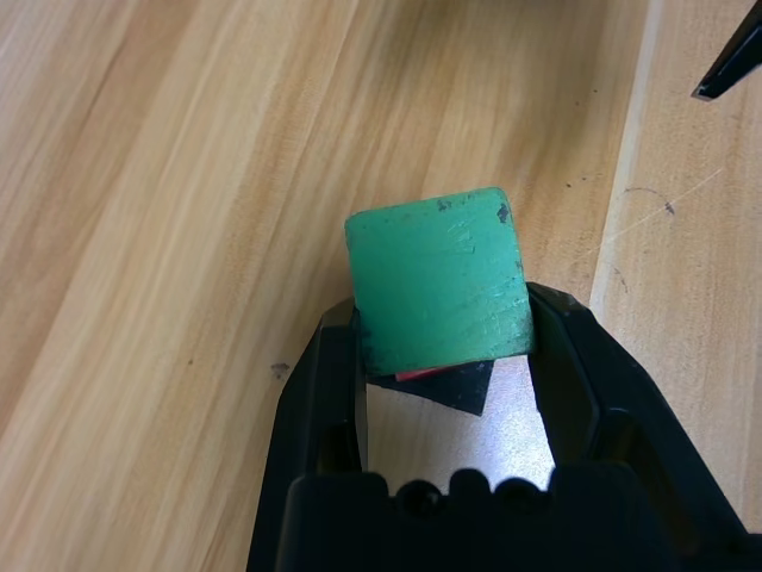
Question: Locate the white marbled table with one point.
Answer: I can't see the white marbled table here.

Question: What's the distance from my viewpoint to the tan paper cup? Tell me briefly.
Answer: I'd need a view that shows the tan paper cup, and this one doesn't.

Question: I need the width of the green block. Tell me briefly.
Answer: Probably around 0.042 metres.

